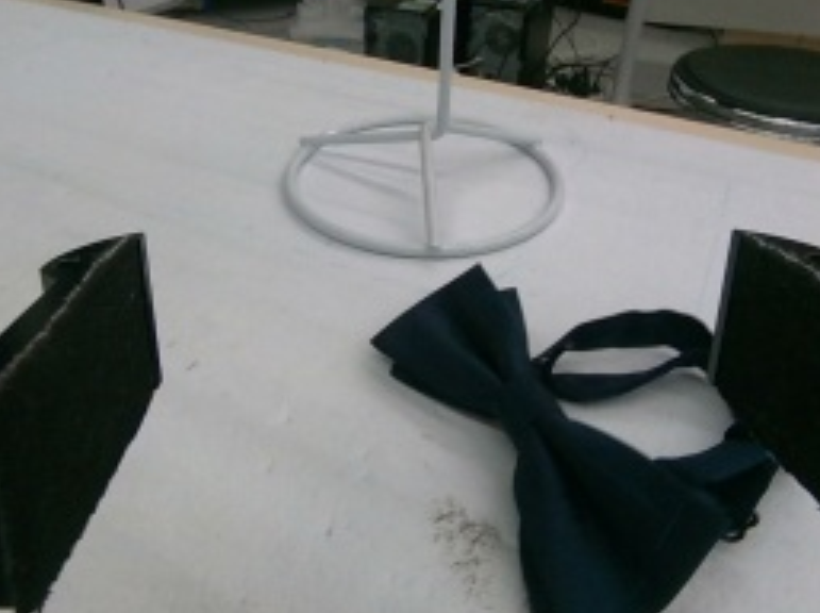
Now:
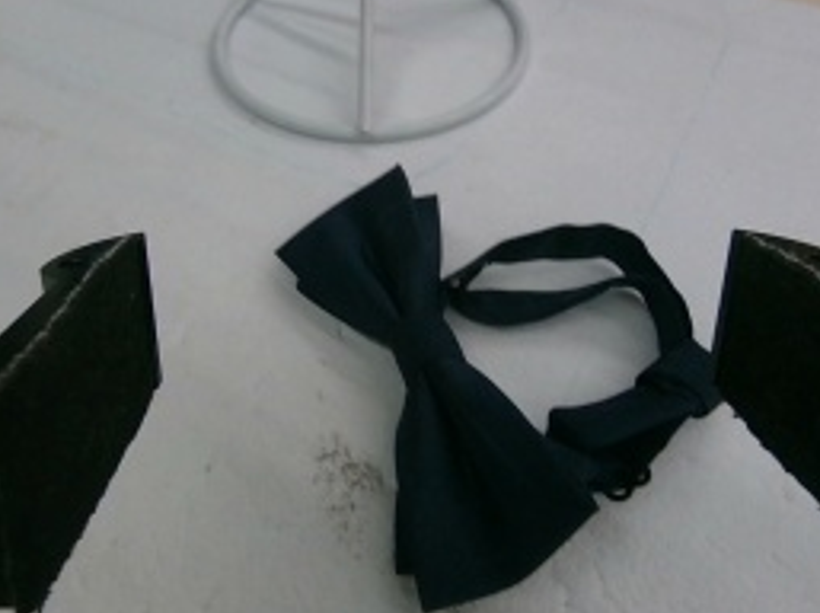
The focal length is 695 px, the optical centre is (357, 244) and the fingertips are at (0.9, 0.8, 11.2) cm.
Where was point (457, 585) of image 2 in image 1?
out of view
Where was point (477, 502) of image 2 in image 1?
[604, 539]
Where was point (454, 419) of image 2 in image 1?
[571, 463]
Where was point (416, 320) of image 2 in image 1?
[518, 384]
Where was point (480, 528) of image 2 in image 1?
[612, 564]
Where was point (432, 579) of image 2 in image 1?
out of view
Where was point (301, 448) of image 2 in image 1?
[417, 511]
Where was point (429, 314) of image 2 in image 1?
[528, 379]
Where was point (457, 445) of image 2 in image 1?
[577, 488]
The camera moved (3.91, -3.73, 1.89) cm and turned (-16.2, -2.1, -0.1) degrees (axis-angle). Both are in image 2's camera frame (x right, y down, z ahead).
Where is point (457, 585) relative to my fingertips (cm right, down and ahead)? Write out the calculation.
Same point in image 1: out of view, so can't triangulate
Depth by eye ~ 15.3 cm
Right of the camera = (x - centre x) * depth / focal length = (457 - 357) * 15.3 / 695 = 2.2 cm
Down from the camera = (y - centre y) * depth / focal length = (585 - 244) * 15.3 / 695 = 7.5 cm
Offset = (right, down, depth) - fingertips = (2.2, 7.5, 15.3) - (0.9, 0.8, 11.2) = (1.3, 6.7, 4.1) cm
Between the fingers? no
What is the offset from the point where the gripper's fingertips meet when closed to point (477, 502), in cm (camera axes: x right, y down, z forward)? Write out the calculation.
Same point in image 1: (604, 539)
Lens distortion: small
Without the rotation = (604, 539) rotated by (16.2, 2.1, 0.1) degrees = (613, 330)
Shift in y = 330 - 502 = -172 px
Pixels from centre = 330 - 244 = 86 px
Depth = (focal length * move down - pixels from centre * move ahead) / shift = (695 * (-3.73) - 86 * 1.89) / (-172) = (-2592.35 - 162.54) / (-172) = -2754.89 / (-172) = 16.0 cm
Right of the camera = (x - centre x) * depth / focal length = (477 - 357) * 16.0 / 695 = 2.8 cm
Down from the camera = (y - centre y) * depth / focal length = (502 - 244) * 16.0 / 695 = 5.9 cm
Offset = (right, down, depth) - fingertips = (2.8, 5.9, 16.0) - (0.9, 0.8, 11.2) = (1.9, 5.1, 4.8) cm
Between the fingers? no
